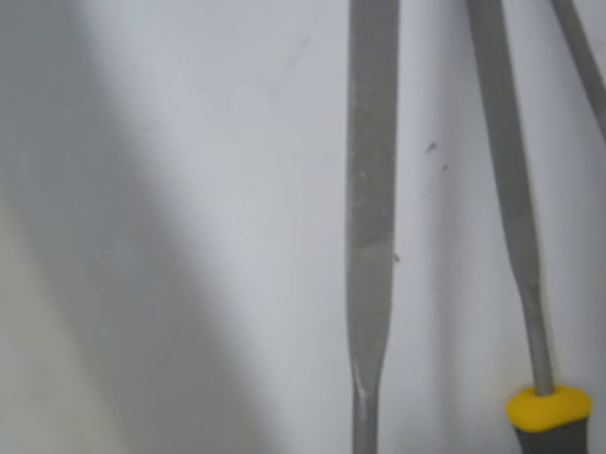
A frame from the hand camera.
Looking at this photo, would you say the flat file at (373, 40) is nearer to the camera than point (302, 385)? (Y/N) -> Y
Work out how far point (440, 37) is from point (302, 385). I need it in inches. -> 3 inches
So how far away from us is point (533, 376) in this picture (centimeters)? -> 12 centimeters
